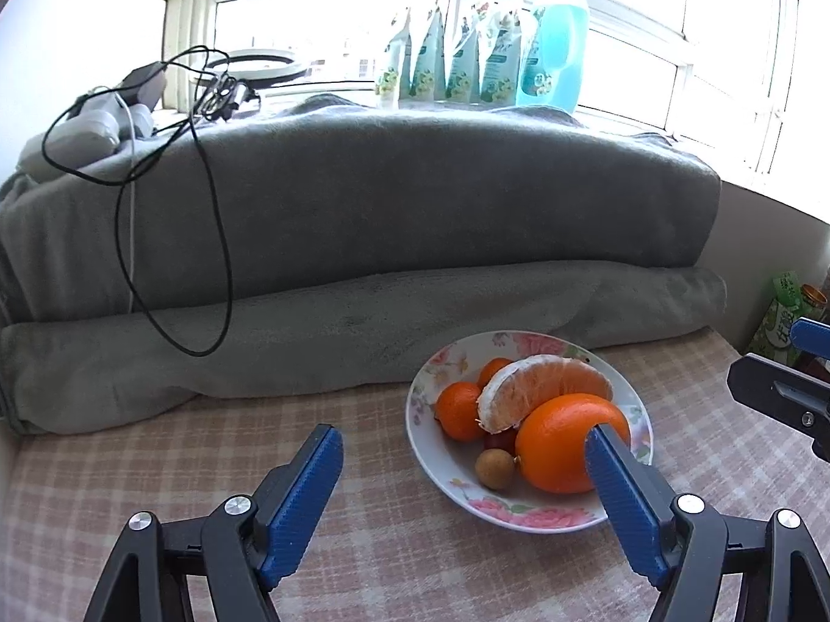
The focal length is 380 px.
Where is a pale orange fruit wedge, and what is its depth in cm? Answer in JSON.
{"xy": [520, 386], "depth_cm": 23.9}
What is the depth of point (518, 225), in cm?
31.7
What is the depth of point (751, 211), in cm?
42.2
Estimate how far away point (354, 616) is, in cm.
15.9
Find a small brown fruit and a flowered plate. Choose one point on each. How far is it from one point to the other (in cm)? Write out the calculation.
Small brown fruit: at (493, 466), depth ≈ 22.1 cm
Flowered plate: at (530, 510), depth ≈ 20.6 cm
Difference in the image plane ≈ 3.3 cm
Depth difference = 22.1 − 20.6 = 1.5 cm
Straight-line distance = √(difference in the image plane² + depth difference²) = √(3.3² + 1.5²) = 3.6 cm
